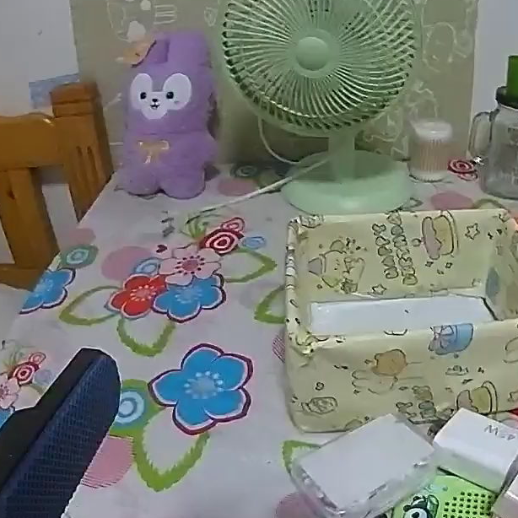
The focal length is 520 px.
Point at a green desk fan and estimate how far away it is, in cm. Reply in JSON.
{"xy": [318, 25], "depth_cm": 49.2}
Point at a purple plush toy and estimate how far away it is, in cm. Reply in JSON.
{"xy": [168, 98], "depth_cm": 65.5}
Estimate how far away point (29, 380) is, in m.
0.39
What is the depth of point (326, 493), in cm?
27.8
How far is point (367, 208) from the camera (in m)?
0.65
